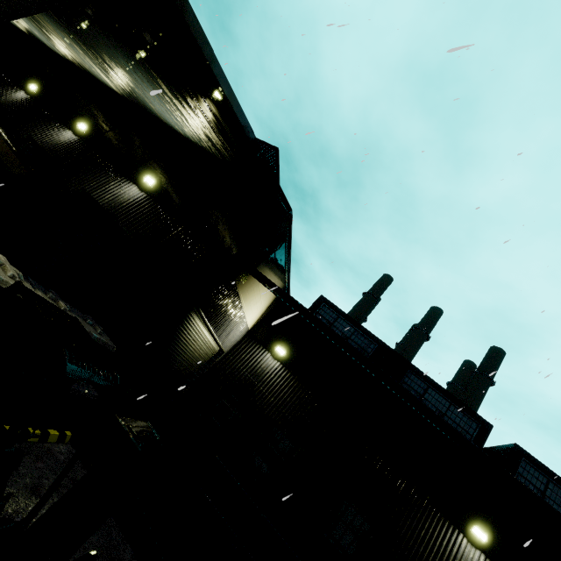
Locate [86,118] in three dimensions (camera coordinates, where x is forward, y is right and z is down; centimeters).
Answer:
(1238, -857, -713)

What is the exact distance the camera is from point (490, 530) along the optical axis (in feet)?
31.7

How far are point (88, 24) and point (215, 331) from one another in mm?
9355

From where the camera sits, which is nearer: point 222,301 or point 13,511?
point 13,511

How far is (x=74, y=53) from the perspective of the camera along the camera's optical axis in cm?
1088

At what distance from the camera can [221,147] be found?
8.01 meters

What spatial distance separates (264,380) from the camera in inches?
484

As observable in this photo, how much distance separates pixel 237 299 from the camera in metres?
10.5

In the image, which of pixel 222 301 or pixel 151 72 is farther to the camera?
pixel 222 301

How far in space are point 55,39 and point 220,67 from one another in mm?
11893

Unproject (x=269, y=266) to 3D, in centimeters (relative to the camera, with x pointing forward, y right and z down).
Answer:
(1097, -43, -53)

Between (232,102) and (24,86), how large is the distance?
16054 mm

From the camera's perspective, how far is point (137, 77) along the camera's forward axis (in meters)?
7.80

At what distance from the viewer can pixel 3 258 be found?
12.2 ft

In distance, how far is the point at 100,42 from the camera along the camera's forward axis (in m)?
7.37

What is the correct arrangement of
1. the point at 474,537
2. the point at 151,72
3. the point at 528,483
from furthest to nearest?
the point at 528,483 > the point at 474,537 > the point at 151,72

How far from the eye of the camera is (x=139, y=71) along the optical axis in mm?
7164

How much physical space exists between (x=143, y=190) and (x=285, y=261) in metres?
5.89

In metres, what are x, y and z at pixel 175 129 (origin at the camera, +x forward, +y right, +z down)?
(10.02, -3.74, -5.40)

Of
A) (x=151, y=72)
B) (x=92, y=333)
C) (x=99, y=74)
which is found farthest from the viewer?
(x=99, y=74)

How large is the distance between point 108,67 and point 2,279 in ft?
30.5

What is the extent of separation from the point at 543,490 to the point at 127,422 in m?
18.8
